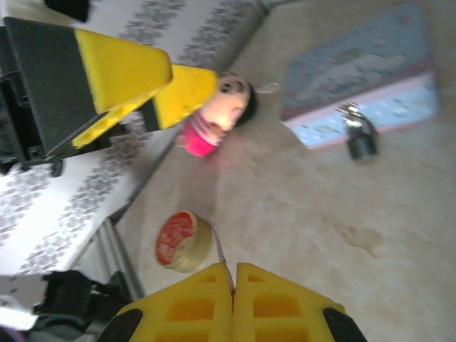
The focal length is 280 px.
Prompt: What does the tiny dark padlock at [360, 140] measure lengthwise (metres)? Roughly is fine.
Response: 0.07 m

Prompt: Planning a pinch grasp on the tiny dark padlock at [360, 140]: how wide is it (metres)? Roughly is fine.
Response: 0.03 m

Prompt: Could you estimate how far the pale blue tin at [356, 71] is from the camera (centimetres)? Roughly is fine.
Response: 33 cm

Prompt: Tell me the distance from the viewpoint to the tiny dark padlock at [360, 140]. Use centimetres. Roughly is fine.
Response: 34 cm

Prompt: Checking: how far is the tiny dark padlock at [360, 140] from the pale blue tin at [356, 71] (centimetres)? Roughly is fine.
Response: 8 cm

